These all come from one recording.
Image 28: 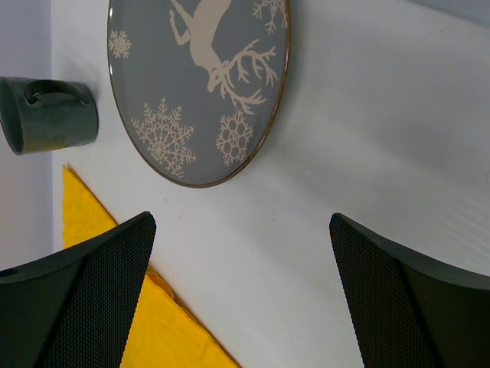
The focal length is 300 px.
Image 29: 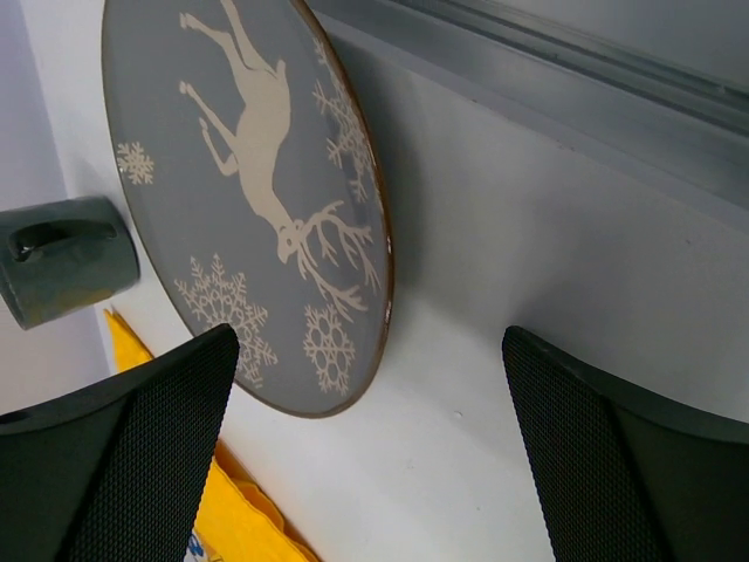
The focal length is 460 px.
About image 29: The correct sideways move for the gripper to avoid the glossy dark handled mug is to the right.
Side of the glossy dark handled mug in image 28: left.
